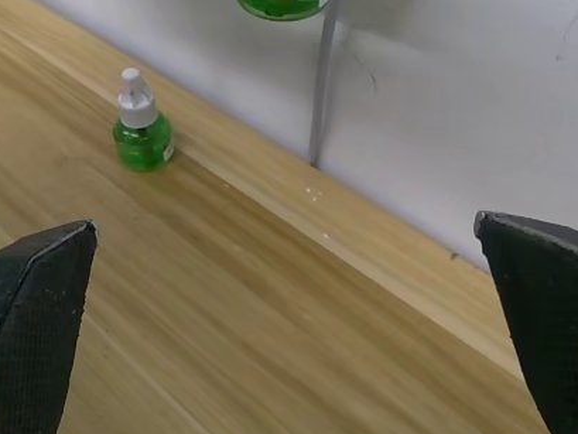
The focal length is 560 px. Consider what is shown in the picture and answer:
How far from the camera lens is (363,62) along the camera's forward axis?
0.343 metres

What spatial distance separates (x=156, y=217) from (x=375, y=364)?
0.185 m

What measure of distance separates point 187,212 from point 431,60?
20.5 cm

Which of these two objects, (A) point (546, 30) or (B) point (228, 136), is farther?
(B) point (228, 136)

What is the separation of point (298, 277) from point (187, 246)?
0.082 m

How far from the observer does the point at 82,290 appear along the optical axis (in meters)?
0.094

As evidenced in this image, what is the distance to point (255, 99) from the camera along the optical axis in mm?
443

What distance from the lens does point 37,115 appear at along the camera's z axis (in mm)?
472

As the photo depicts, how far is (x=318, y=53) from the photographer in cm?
36.4

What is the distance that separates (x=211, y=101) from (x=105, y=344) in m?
0.236

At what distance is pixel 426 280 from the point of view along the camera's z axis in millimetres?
386

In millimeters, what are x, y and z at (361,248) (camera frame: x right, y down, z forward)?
(50, 22, 399)

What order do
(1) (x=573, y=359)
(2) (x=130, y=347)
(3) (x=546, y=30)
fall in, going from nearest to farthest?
(1) (x=573, y=359)
(3) (x=546, y=30)
(2) (x=130, y=347)

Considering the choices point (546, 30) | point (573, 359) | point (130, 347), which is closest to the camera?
point (573, 359)

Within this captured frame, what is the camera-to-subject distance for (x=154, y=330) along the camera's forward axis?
0.354m

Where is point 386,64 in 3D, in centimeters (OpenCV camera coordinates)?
(5.8, -9.2, 33.2)

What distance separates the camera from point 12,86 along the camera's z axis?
0.496 m

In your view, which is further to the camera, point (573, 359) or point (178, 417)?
point (178, 417)

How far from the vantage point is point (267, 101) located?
435mm

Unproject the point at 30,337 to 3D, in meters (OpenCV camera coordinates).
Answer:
(-0.033, 0.016, 0.070)

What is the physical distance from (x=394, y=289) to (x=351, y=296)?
0.099ft

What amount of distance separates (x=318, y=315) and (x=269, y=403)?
0.065 meters

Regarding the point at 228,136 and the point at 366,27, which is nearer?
the point at 366,27
